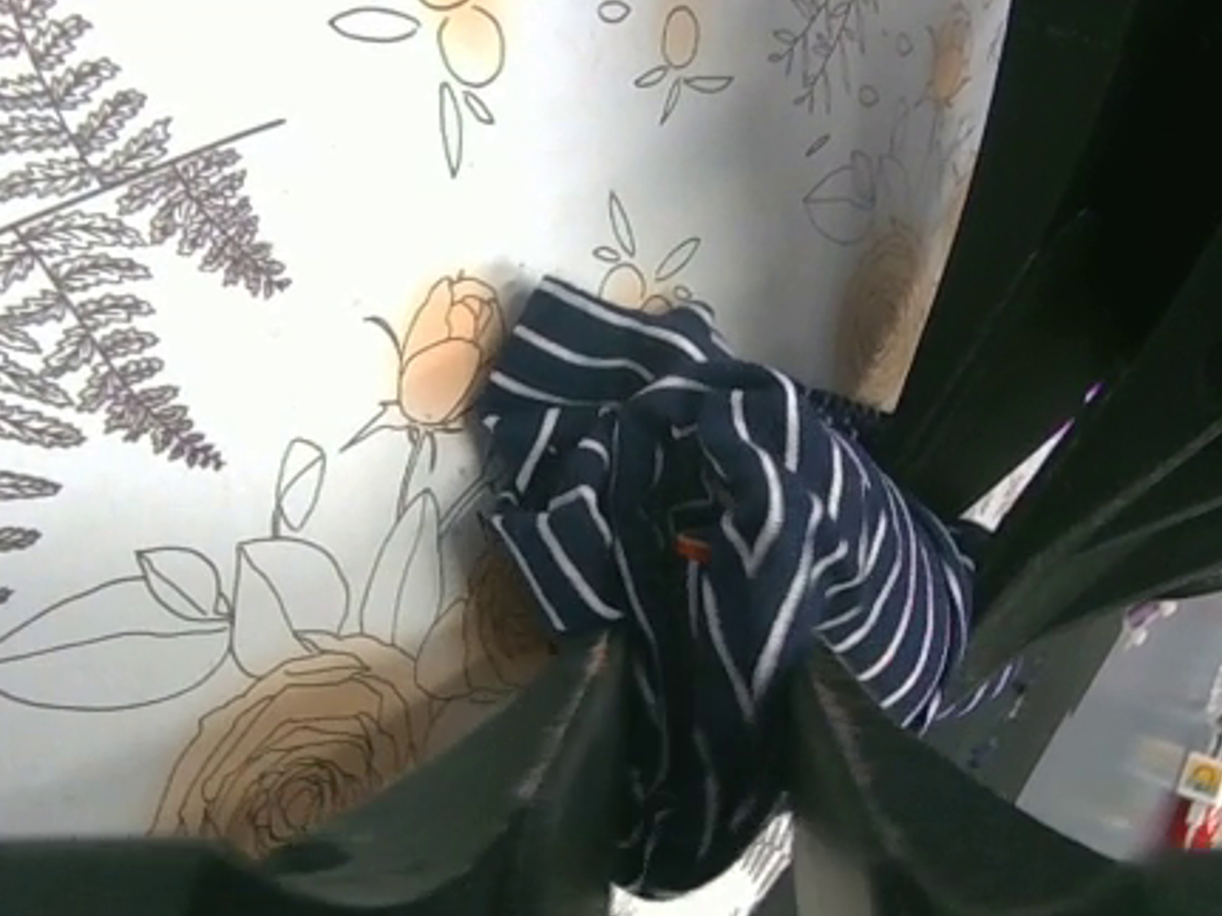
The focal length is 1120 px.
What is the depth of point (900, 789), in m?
0.090
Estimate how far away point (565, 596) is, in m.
0.138
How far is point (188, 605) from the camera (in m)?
0.114
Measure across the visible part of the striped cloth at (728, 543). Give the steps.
Real size ≈ 5.1 cm
Edges: (543, 611), (892, 484)
Apparent size = √((892 − 543)² + (611 − 484)²) = 371 px
